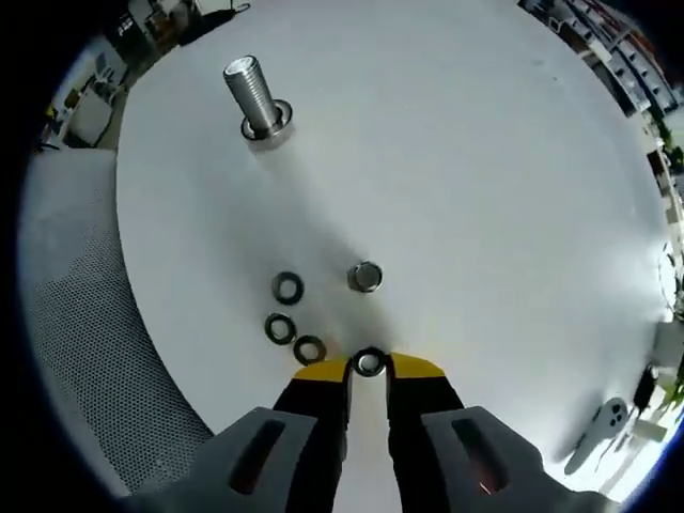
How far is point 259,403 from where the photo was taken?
116 mm

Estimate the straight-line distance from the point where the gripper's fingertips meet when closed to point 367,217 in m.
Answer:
0.079

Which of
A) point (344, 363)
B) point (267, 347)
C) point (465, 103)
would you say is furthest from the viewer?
point (465, 103)

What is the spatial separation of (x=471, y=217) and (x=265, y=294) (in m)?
0.137

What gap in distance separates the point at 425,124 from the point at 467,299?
124mm

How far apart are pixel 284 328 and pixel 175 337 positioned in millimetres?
93

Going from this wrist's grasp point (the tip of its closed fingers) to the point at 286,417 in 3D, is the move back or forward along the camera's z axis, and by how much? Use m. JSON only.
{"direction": "back", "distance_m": 0.073}

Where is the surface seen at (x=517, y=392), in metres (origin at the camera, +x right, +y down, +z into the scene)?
(0.124, 0.106, 0.120)

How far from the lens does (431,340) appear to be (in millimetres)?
124

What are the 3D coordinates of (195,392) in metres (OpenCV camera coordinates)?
(-0.123, 0.102, 0.114)

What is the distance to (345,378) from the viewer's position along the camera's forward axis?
0.085 meters

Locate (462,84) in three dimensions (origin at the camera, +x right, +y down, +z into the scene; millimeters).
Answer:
(95, -158, 146)

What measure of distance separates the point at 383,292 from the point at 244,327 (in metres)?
0.087

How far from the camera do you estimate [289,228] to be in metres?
0.128

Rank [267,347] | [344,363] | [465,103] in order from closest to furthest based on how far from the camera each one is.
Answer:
[344,363]
[267,347]
[465,103]

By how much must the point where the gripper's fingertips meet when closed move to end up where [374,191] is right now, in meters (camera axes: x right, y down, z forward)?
(-0.002, -0.095, 0.004)

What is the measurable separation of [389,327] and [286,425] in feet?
0.275

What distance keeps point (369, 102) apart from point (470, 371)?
20.2 centimetres

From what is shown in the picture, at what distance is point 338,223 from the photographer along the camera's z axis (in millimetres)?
129

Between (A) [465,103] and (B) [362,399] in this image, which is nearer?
(B) [362,399]

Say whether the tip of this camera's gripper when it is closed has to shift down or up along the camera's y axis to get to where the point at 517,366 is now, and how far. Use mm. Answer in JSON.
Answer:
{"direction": "down", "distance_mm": 25}

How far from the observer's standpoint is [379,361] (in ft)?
0.392

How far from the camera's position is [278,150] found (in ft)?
0.438

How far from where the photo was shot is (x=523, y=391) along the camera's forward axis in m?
0.120

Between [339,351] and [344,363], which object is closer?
[344,363]

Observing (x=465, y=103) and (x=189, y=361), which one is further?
(x=465, y=103)

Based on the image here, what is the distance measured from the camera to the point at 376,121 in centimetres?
13.8
